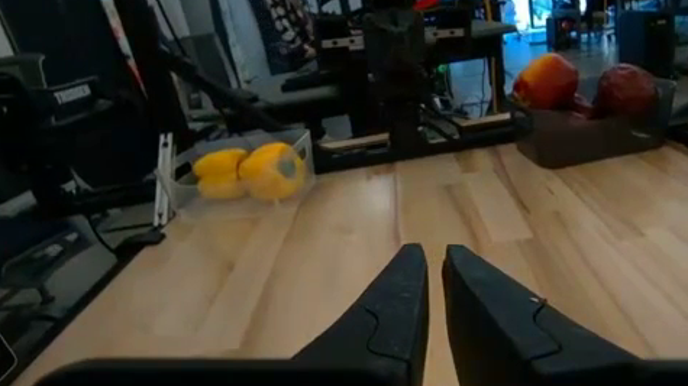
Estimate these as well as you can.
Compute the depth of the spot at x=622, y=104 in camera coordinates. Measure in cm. I'd say 56 centimeters.
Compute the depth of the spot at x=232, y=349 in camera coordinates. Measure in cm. I'd say 39 centimeters.
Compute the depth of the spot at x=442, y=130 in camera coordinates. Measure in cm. I'd say 77 centimeters.
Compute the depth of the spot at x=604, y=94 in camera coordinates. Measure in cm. I'd say 58 centimeters.
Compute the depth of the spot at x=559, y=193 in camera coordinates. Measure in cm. I'd say 53 centimeters.
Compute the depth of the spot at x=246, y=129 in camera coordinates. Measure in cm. I'd say 78 centimeters.
